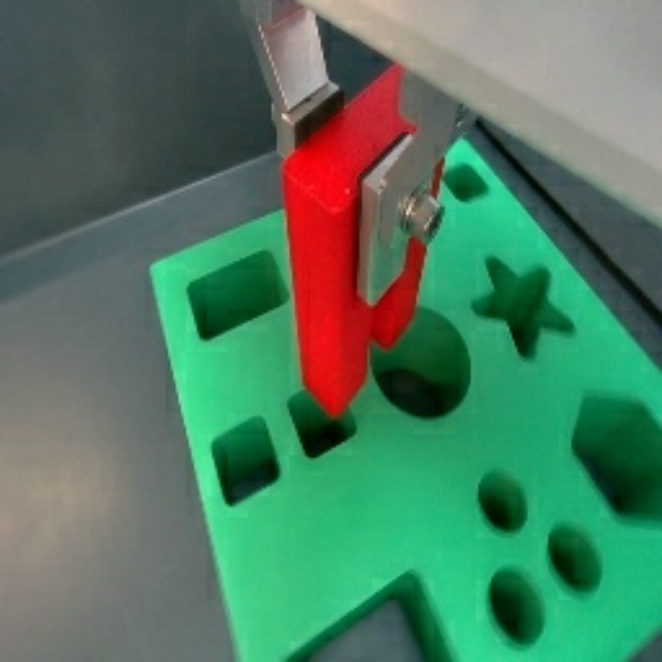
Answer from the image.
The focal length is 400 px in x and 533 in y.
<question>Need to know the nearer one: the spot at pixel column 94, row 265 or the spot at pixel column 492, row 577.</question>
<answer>spot at pixel column 492, row 577</answer>
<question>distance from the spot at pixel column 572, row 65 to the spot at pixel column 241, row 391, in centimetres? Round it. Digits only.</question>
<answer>17</answer>
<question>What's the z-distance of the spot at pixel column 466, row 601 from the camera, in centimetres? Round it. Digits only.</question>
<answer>16</answer>
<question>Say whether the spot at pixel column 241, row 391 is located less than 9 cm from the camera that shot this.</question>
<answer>Nope.</answer>
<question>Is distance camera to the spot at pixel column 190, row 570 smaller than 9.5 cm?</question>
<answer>Nope.</answer>
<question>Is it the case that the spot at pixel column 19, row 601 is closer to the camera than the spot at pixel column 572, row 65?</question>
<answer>Nope.</answer>
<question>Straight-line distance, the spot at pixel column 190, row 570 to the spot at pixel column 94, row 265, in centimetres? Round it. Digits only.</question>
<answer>19</answer>
